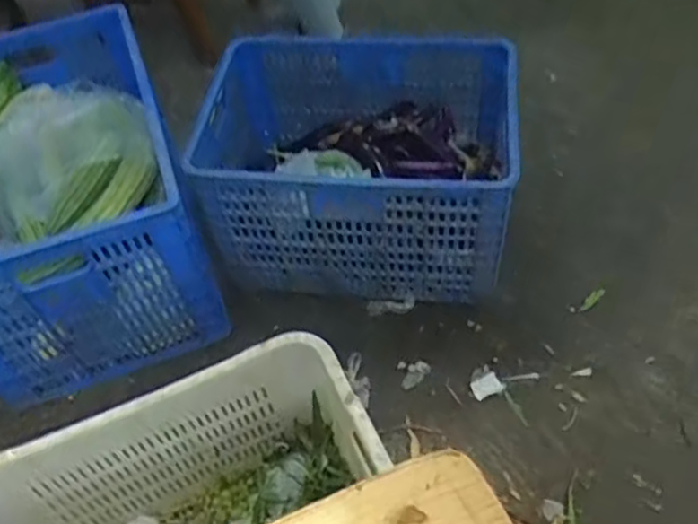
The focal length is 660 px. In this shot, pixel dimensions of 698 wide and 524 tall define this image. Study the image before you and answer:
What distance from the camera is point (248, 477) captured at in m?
1.157

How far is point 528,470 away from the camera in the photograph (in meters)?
1.145

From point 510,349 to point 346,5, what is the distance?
123.2 cm

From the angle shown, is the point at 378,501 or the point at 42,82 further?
the point at 42,82

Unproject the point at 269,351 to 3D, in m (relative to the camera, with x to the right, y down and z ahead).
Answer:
(-0.123, 0.138, 1.012)

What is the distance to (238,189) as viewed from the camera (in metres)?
1.216

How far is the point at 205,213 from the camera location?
4.169 feet

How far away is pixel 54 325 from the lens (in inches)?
46.57

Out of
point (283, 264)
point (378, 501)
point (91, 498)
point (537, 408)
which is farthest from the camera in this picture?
point (283, 264)

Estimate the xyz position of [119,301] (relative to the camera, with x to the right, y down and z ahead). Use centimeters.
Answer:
(-41.8, 7.1, 119.5)

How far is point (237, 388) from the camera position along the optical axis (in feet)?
3.404

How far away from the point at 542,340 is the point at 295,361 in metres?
0.569

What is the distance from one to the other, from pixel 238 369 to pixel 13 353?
1.587 ft

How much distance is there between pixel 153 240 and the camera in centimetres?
111.7

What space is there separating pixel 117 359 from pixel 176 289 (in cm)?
22.2

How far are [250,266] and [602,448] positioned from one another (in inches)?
29.97

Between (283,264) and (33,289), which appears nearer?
(33,289)

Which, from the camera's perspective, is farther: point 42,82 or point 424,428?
point 42,82

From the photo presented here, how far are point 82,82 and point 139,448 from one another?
2.810 feet

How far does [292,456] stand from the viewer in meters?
1.072

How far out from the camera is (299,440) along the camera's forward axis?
1.111m

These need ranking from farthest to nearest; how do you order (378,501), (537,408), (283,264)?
1. (283,264)
2. (537,408)
3. (378,501)

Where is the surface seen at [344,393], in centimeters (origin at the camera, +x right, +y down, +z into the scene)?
(-0.6, 18.9, 94.0)
